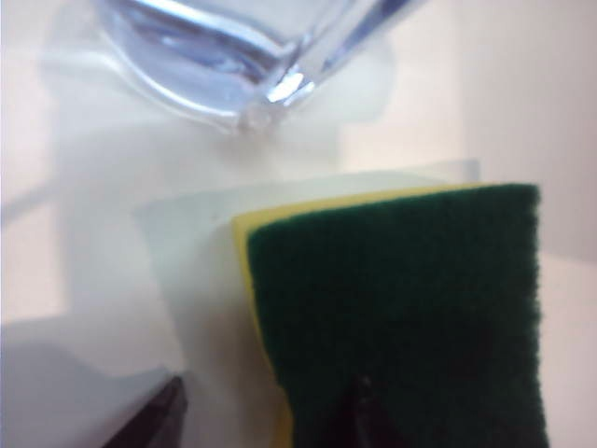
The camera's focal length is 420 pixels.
Question: Quick one: in the hand's frame, is the sponge at <401, 309> up or down from the tool line, and how far? Measure in millimeters. Say it as you would aloud.
Answer: sixteen millimetres up

Question: How far must I translate sideways so my jaws align with the sponge at <401, 309>? Measure in millimeters. Say it as you would aloud.
Answer: thirty-one millimetres to the right

